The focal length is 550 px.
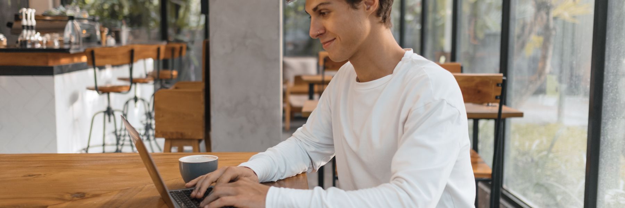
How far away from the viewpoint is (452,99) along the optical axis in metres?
1.03

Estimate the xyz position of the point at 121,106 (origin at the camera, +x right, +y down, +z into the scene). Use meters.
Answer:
(-2.07, 0.03, 5.95)

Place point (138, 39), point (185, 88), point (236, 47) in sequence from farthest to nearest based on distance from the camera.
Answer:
point (138, 39)
point (185, 88)
point (236, 47)

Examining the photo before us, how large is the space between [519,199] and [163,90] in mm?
2072

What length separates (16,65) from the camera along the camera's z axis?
3.81 metres

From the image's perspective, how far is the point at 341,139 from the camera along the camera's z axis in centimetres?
130

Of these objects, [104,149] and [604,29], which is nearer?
[604,29]

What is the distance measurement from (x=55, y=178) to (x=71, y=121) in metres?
3.19

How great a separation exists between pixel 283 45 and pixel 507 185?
5.45 metres

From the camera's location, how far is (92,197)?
1075mm

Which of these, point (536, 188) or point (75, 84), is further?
point (75, 84)

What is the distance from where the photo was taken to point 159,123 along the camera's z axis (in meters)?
3.00

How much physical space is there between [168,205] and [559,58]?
2.22 meters

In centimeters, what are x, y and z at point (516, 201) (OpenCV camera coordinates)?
(115, 55, 308)

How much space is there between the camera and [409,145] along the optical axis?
979 mm

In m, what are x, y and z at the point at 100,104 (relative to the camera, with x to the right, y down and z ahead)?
(-1.94, 0.00, 5.02)

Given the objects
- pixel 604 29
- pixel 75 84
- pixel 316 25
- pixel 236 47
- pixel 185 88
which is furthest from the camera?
pixel 75 84

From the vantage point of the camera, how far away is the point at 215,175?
3.69 feet

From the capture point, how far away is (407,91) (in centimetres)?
108

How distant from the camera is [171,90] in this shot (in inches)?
118

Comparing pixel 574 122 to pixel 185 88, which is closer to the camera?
pixel 574 122

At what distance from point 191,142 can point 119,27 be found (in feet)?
18.5

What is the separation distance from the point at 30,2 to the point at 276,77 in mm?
6340
